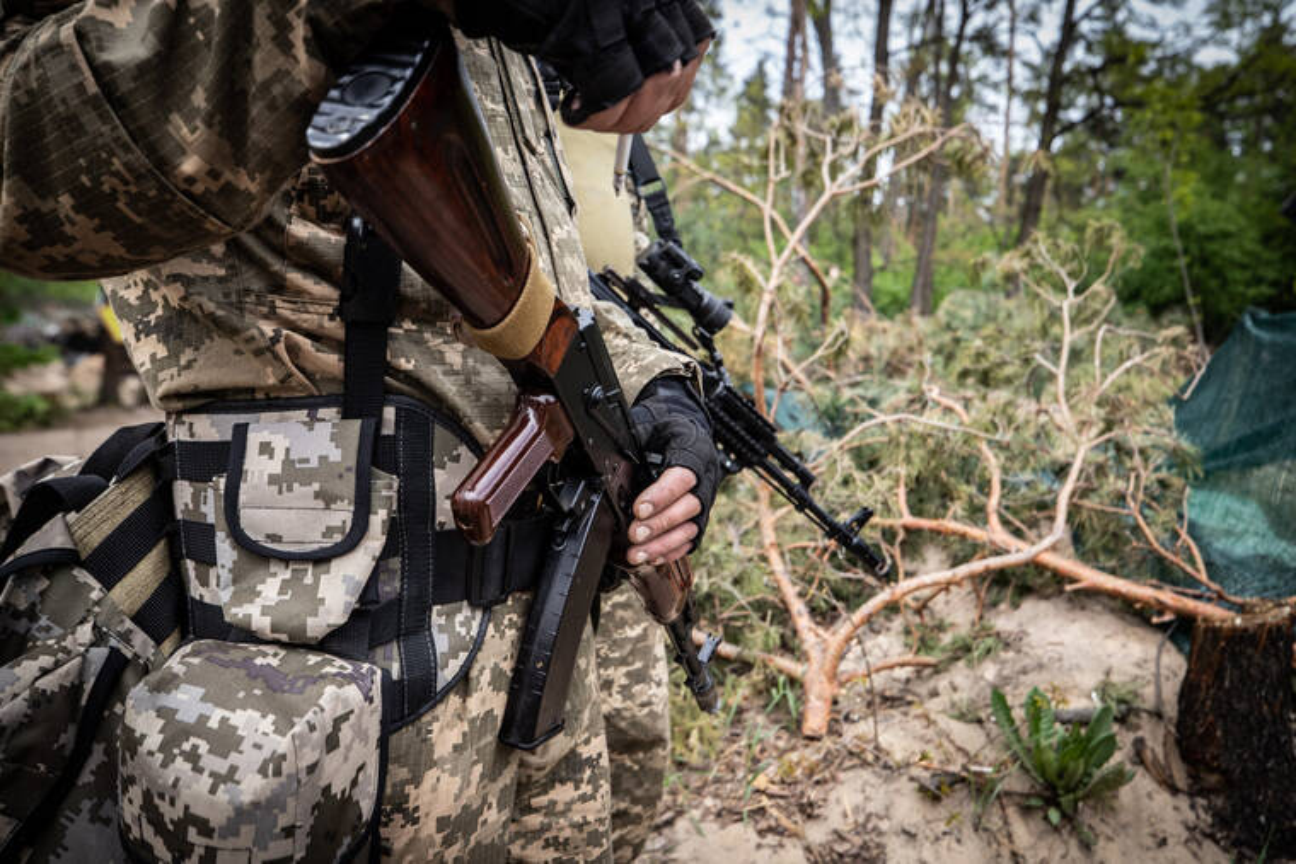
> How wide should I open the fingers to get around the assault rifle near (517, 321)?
That'd be about 8.2 cm.
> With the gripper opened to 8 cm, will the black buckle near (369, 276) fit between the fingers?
yep
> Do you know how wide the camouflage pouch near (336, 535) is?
I'd say 30.4 cm.
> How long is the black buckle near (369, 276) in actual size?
About 8.6 cm, I think.
